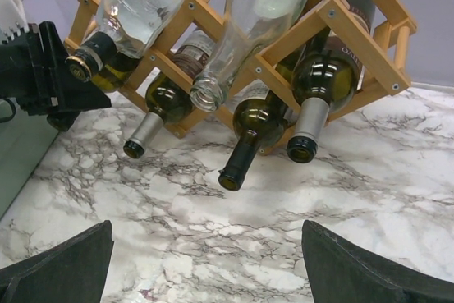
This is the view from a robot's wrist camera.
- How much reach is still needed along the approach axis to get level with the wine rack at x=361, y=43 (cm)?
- Roughly 22.8 centimeters ahead of the tips.
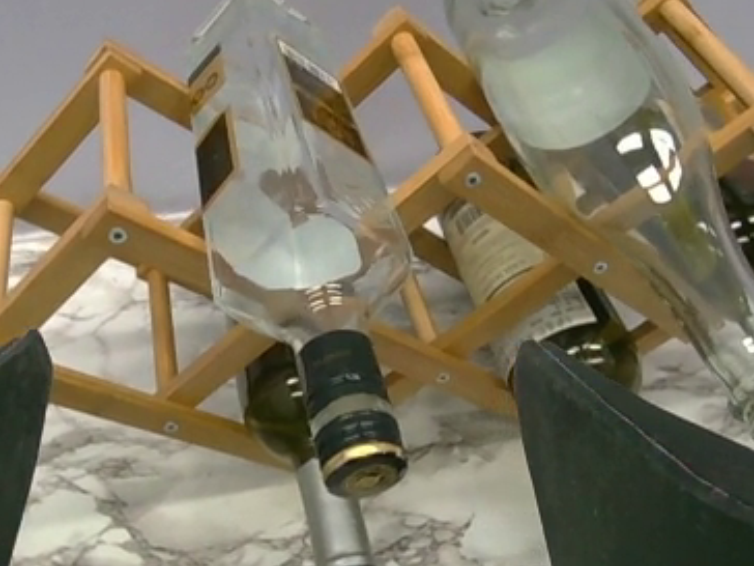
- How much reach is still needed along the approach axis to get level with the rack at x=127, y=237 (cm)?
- Roughly 13.8 centimeters ahead of the tips.
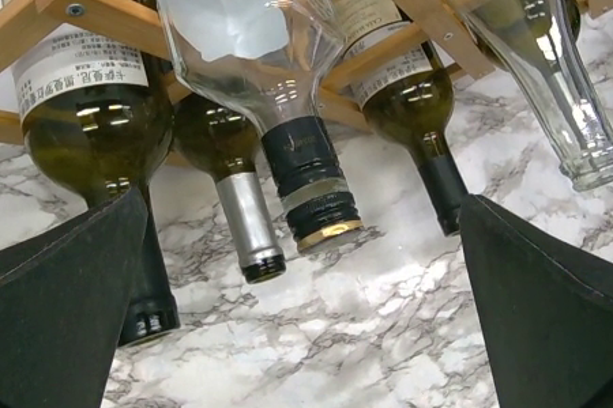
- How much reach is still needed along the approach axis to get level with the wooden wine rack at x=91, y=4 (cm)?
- Roughly 10.3 centimeters ahead of the tips.
